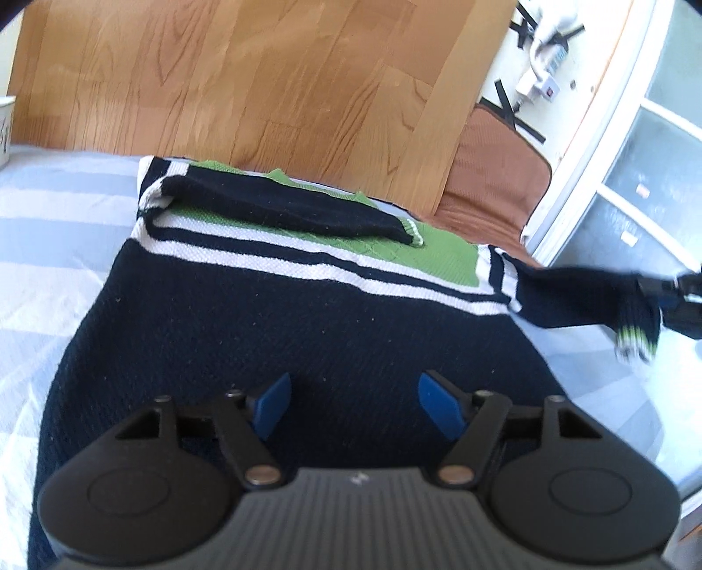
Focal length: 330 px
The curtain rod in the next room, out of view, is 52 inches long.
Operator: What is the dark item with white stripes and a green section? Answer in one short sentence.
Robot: It is a knitted sweater.
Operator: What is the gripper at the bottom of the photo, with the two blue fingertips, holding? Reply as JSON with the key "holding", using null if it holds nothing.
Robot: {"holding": null}
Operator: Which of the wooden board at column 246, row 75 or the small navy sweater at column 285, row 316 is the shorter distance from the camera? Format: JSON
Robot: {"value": "small navy sweater"}
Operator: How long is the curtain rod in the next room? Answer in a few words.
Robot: 52 inches
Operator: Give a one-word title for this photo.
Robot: Laundry
